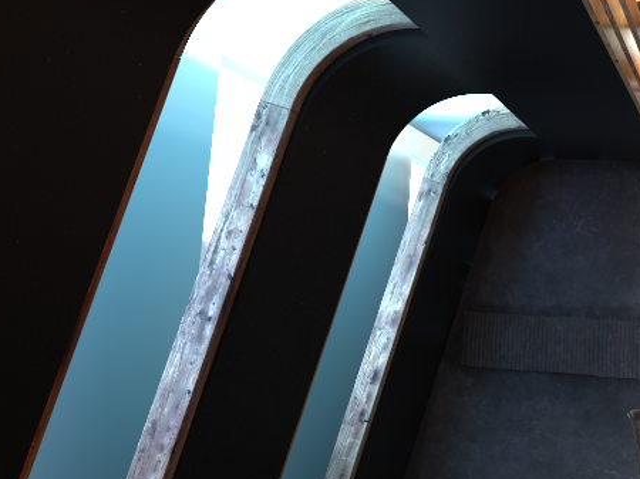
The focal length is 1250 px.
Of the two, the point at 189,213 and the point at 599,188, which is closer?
the point at 189,213

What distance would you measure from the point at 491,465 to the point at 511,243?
1.80m

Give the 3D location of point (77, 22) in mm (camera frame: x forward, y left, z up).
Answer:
(4204, 816, 728)

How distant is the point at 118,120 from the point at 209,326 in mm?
1790

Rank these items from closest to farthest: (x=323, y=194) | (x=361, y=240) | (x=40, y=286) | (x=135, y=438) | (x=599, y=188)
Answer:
(x=40, y=286) < (x=323, y=194) < (x=135, y=438) < (x=599, y=188) < (x=361, y=240)

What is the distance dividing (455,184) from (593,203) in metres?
1.70

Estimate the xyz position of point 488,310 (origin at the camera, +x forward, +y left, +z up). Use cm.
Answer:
(1080, -143, -59)

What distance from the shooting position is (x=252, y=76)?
8981mm

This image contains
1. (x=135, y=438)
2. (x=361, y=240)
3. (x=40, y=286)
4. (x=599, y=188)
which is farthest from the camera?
(x=361, y=240)

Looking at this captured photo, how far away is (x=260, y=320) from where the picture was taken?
6684 millimetres

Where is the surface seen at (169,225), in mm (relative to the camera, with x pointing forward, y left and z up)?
(7720, 899, 97)

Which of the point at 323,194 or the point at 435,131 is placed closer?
the point at 323,194

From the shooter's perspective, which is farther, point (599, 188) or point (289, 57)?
point (599, 188)

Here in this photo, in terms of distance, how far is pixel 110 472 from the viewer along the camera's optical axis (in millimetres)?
7278

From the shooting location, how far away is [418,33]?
611 cm

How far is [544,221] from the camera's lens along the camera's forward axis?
10.7m

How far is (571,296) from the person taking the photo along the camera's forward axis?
10580mm

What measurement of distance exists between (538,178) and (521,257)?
69 centimetres

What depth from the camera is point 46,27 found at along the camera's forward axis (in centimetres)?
406

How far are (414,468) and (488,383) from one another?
3.08ft

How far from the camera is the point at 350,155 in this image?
712cm

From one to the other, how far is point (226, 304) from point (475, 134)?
3.55m

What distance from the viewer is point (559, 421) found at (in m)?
10.6
